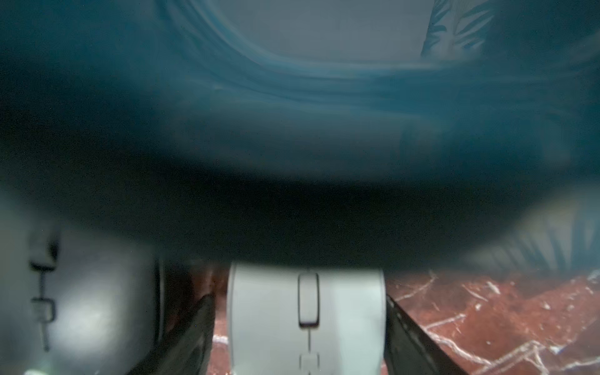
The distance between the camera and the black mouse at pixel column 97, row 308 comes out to 6 cm.
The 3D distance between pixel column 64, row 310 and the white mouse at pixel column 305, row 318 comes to 7 cm.
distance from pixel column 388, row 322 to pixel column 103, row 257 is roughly 10 cm
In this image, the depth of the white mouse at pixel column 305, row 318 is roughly 7 cm.
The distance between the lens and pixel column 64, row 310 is 6 cm.
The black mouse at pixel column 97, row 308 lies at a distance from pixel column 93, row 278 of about 1 cm.
